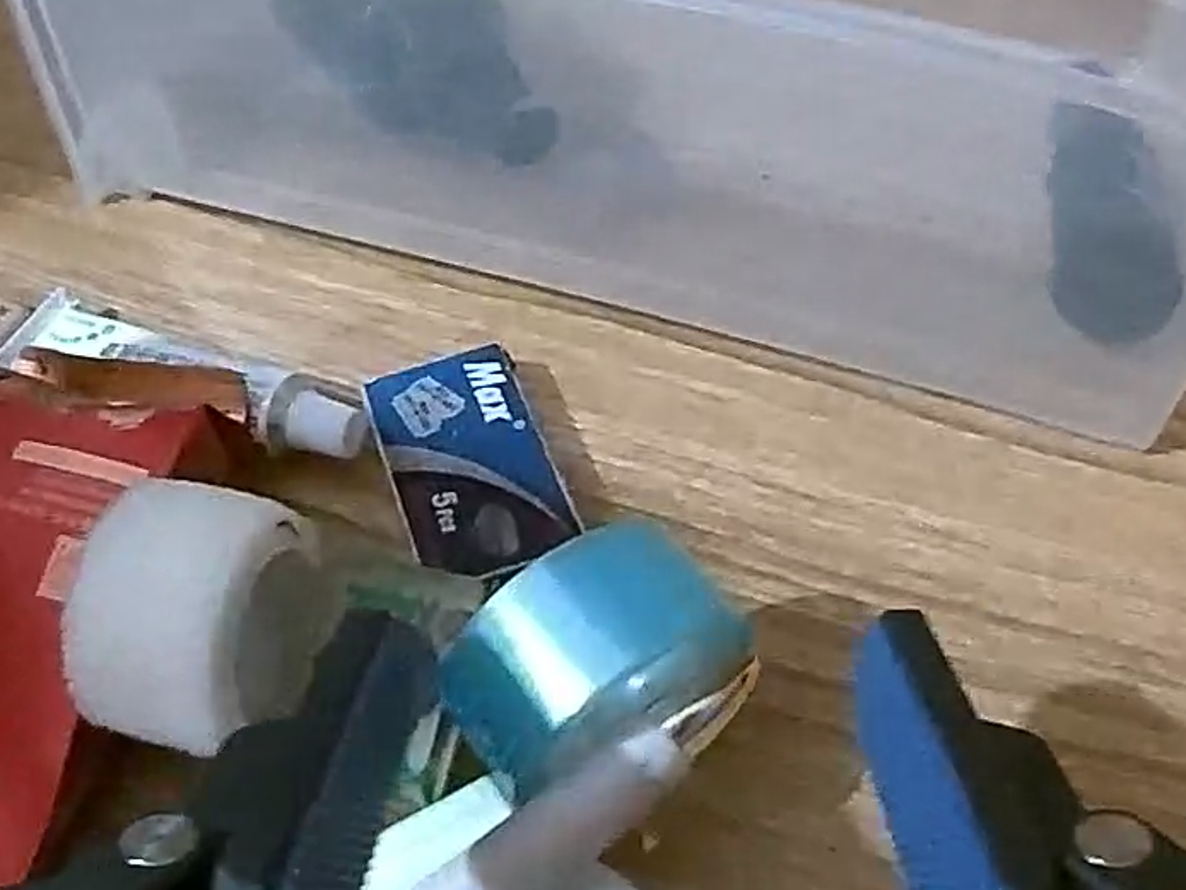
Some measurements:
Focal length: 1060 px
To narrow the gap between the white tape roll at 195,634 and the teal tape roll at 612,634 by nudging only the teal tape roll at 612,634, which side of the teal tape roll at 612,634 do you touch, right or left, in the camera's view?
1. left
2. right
2.
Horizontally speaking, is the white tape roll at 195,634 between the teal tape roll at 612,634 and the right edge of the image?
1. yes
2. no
2.
